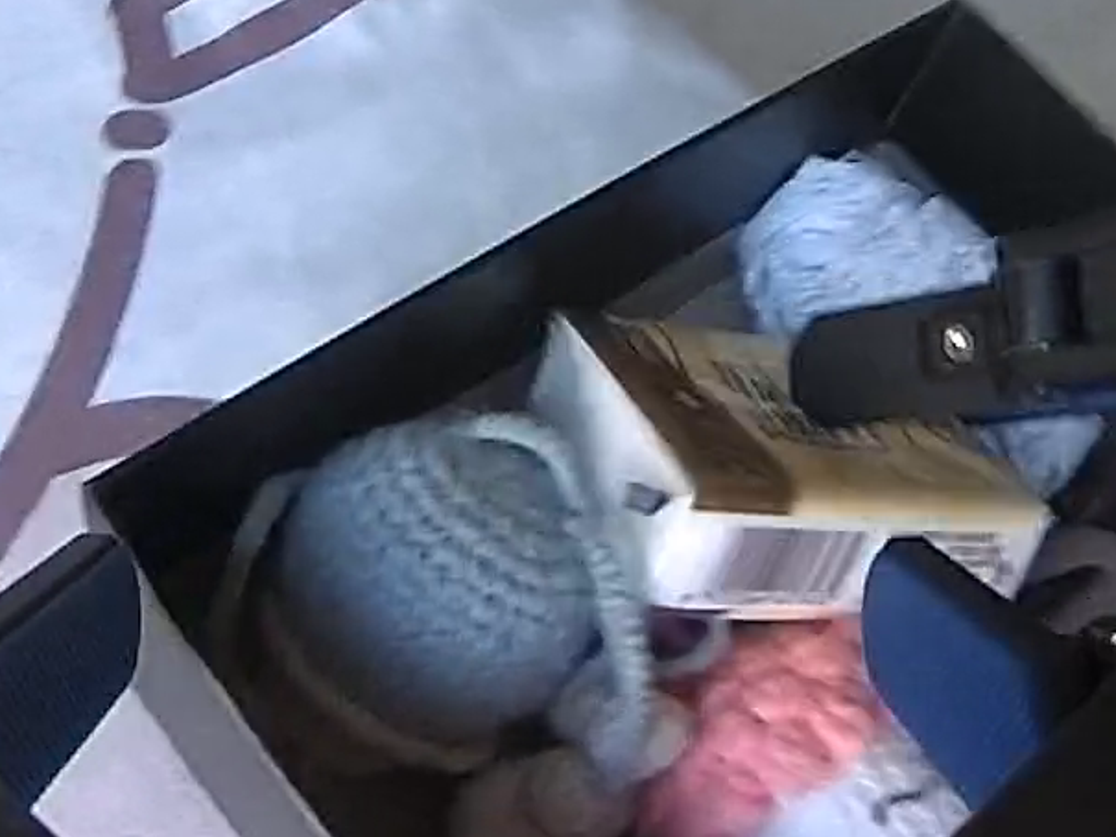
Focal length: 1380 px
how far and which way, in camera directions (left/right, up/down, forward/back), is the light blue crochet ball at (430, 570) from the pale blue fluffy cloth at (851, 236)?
left by 7.8 cm, down by 4.7 cm and back by 7.2 cm
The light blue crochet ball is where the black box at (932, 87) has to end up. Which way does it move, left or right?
left
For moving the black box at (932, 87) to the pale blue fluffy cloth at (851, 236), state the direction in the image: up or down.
down
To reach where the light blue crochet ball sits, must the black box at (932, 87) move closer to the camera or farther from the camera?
closer
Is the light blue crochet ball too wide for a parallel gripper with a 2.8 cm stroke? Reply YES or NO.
YES
